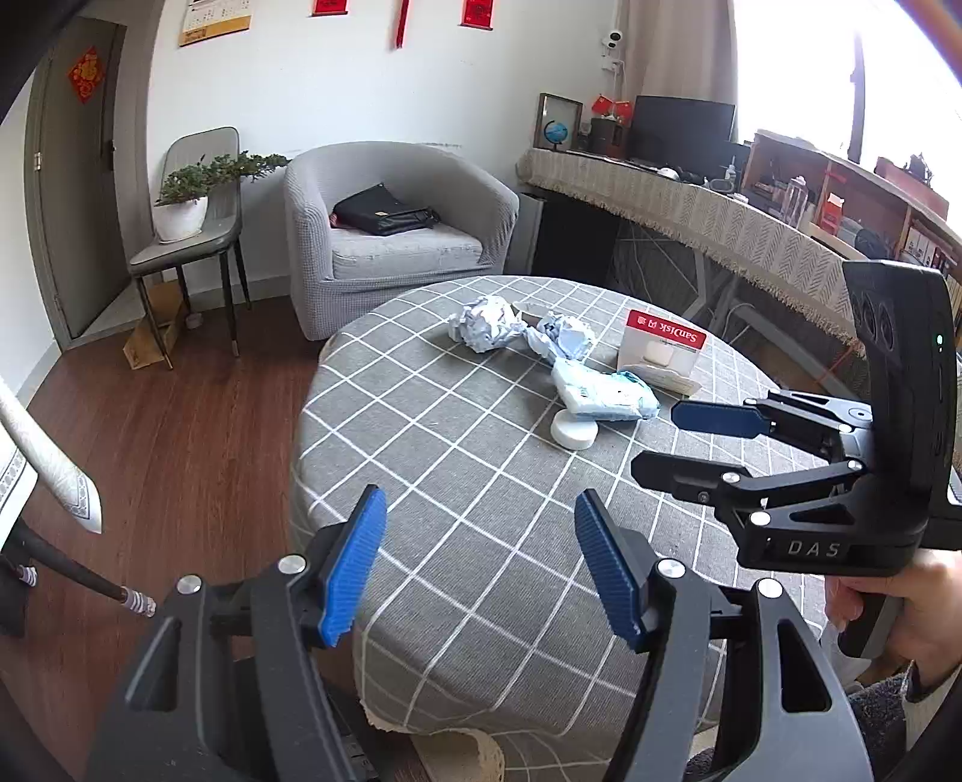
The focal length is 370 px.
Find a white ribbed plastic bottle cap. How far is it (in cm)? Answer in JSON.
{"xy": [576, 435], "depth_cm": 23.1}
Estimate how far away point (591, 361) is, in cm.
32.2
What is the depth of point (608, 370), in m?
0.314
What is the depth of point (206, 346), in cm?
114.6
